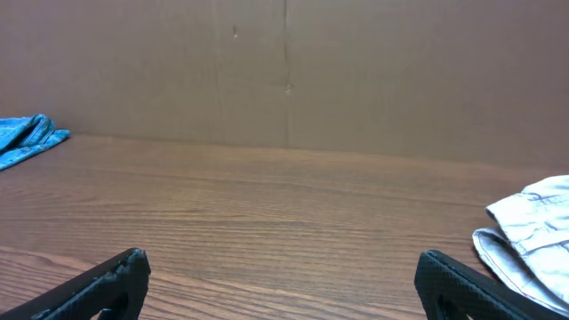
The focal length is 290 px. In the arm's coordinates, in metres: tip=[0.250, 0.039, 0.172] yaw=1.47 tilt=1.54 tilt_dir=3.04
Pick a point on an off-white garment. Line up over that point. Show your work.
Off-white garment: pixel (522, 250)
Where the gripper would land: below the image
Error right in the image ≈ 0.247 m
Error up in the image ≈ 0.155 m
Image right, in the arm's axes = (cos(yaw), sin(yaw)) = (cos(1.47), sin(1.47)) = (0.101, 0.995)
Image up, in the arm's axes = (-sin(yaw), cos(yaw)) = (-0.995, 0.101)
Move = error right * image right + error up * image up = 0.247 * (0.101, 0.995) + 0.155 * (-0.995, 0.101) = (-0.129, 0.261) m
Target = tip + move = (0.250, 0.039) + (-0.129, 0.261) = (0.121, 0.300) m
Length of the move = sqrt((-0.129)^2 + 0.261^2) = 0.291 m
Already lined up (within 0.02 m)? 0.291 >= 0.02, so no
